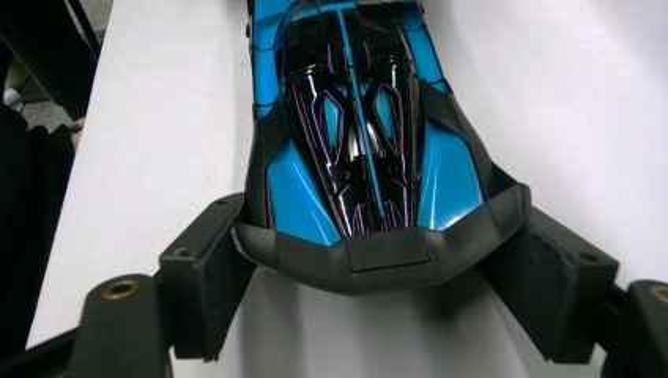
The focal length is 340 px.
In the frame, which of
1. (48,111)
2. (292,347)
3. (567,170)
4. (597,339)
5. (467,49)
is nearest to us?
(597,339)

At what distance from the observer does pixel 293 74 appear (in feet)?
0.29

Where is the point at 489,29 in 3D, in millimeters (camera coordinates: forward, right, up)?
(153, 70, 72)

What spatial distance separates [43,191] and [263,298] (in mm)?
190

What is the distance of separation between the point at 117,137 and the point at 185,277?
0.10 metres

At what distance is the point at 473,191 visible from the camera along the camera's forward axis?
0.07m

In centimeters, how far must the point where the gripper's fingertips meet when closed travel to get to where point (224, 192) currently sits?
4.9

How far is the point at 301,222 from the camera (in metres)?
0.07

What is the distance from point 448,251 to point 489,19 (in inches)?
5.37

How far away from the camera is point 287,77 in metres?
0.09

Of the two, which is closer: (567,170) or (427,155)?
(427,155)

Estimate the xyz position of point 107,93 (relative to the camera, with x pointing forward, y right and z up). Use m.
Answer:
(0.149, -0.099, 0.042)

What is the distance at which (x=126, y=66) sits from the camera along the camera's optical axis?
0.16m

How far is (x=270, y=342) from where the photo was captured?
0.318 ft

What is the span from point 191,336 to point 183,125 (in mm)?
98

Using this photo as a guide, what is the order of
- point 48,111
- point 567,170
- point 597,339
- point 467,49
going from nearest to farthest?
point 597,339 < point 567,170 < point 467,49 < point 48,111

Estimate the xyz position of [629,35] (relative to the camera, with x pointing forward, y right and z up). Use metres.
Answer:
(0.145, 0.126, 0.065)

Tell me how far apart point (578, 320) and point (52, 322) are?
13.6cm

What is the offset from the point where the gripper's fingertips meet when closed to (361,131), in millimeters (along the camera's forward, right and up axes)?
(-32, -2, 20)

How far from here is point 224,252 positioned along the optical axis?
70mm

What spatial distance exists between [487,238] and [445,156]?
2.1 cm

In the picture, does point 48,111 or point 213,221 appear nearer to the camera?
point 213,221

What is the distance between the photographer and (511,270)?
0.08 metres

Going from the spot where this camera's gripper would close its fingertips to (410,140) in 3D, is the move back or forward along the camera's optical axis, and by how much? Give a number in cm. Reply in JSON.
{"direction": "back", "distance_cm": 3.3}

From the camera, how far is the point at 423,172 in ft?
0.25

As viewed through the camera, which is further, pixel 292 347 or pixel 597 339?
pixel 292 347

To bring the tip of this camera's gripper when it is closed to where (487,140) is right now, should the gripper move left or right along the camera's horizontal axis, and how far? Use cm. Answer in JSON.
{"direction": "right", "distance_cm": 4.7}
